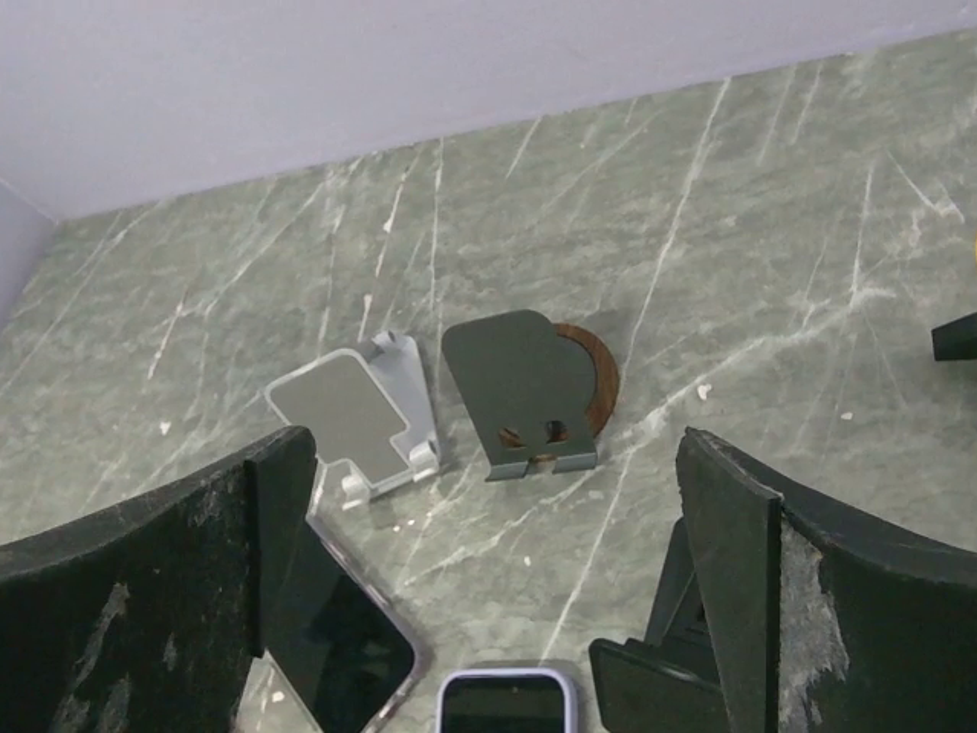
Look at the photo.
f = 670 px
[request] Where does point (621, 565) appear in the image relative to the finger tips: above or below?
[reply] below
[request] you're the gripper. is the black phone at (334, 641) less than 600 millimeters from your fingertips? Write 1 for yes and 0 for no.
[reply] 1
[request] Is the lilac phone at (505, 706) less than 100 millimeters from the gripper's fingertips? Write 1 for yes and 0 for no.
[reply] 0
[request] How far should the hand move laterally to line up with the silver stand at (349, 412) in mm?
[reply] left 97 millimeters
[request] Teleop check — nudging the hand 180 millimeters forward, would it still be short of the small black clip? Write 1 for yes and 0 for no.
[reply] 0
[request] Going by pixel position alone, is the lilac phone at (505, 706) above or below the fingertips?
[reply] below
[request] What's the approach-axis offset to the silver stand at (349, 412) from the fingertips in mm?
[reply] 151 millimeters
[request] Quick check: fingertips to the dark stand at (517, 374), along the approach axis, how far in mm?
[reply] 150 millimeters
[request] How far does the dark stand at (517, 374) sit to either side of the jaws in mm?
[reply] right 4 millimeters
